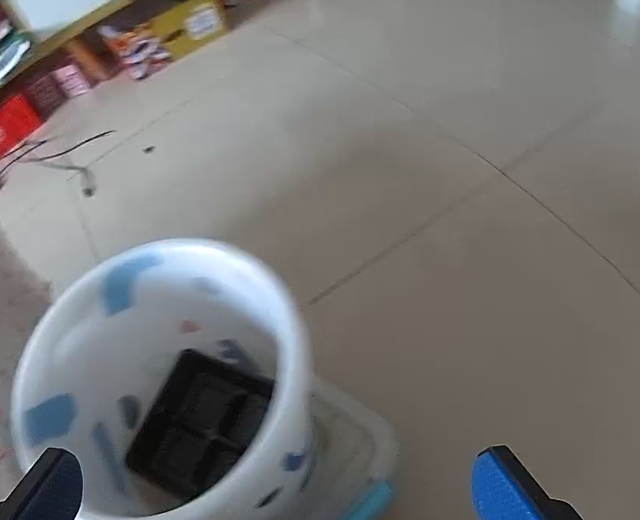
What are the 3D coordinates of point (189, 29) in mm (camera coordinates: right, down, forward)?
(-306, -577, 1044)

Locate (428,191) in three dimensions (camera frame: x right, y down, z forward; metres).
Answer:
(0.160, -0.102, 0.684)

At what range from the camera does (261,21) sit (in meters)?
1.12

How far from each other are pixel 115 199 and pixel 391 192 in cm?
49.2

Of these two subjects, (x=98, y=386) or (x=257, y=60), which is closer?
(x=98, y=386)

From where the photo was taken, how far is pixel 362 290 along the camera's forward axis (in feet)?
1.99

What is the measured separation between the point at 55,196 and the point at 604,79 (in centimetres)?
114.4

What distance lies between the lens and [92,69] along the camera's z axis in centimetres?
107.3

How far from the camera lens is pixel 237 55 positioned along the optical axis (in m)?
1.03

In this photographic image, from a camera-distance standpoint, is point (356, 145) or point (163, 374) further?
point (356, 145)

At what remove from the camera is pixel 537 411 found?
47.8 centimetres

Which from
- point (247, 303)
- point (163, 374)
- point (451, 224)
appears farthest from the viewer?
point (451, 224)

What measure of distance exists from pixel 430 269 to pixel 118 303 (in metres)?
0.41

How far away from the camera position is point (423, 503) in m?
0.45

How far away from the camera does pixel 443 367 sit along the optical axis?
530mm

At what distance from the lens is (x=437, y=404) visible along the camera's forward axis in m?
0.51

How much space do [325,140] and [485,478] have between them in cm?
73.5

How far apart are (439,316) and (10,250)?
1.755 feet

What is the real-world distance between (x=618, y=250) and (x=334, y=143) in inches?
18.66

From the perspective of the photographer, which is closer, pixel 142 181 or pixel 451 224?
pixel 451 224

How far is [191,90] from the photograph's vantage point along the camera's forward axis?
97.7cm

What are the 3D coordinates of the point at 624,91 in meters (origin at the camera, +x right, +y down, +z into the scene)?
(0.603, -0.350, 0.760)

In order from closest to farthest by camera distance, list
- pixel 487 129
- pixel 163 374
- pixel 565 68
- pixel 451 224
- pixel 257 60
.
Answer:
1. pixel 163 374
2. pixel 451 224
3. pixel 487 129
4. pixel 565 68
5. pixel 257 60
